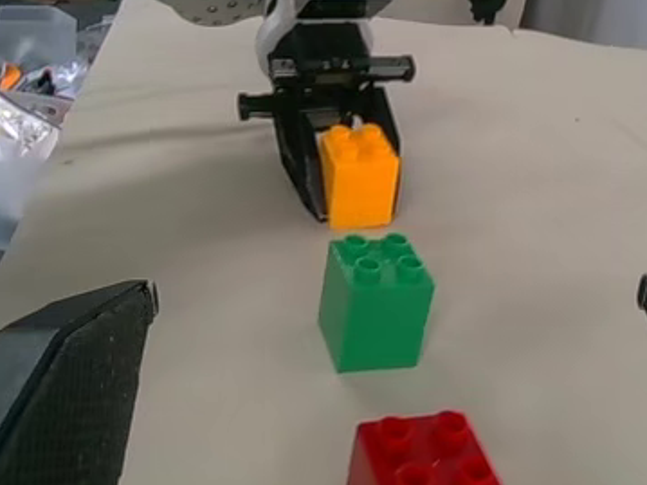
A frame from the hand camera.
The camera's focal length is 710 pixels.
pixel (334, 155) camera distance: 33.5 cm
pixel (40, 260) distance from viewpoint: 29.7 cm
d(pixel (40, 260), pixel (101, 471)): 23.4 cm
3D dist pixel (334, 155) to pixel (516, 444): 15.8 cm
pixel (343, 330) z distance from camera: 24.9 cm
